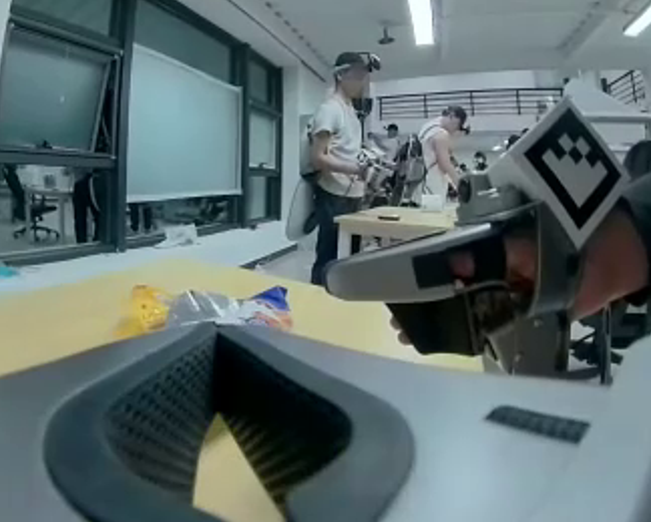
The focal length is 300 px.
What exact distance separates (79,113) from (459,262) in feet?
7.343

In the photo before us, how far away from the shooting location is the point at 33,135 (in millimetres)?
1128

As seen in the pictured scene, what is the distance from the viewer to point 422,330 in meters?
0.227

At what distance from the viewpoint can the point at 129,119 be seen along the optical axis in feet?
5.639

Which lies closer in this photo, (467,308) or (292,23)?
(467,308)

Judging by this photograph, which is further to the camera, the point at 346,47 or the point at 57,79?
the point at 346,47

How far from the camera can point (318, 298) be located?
53.5 centimetres

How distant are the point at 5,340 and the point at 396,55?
208.42 inches

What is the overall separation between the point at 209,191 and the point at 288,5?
2269 millimetres

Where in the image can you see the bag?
(226,308)

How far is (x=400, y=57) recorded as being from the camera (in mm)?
4256

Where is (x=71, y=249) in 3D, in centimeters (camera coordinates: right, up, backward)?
(-159.4, -1.7, -151.9)

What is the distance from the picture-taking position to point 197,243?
8.191ft

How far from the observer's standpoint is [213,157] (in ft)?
9.136

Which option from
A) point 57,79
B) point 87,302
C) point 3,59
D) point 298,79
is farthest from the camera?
point 298,79

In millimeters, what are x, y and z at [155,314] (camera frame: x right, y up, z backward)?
(-208, -78, -353)

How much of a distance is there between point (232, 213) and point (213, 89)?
141.7 centimetres

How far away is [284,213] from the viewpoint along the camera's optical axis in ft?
13.934
